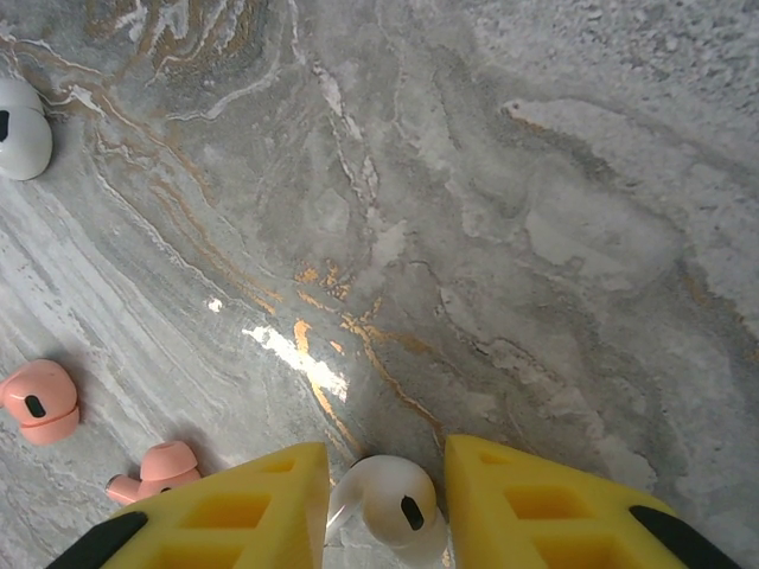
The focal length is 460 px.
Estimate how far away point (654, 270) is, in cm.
7.8
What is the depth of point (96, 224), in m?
0.117
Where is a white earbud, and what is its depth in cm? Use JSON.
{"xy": [389, 509], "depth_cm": 8.6}
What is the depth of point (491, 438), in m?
0.091
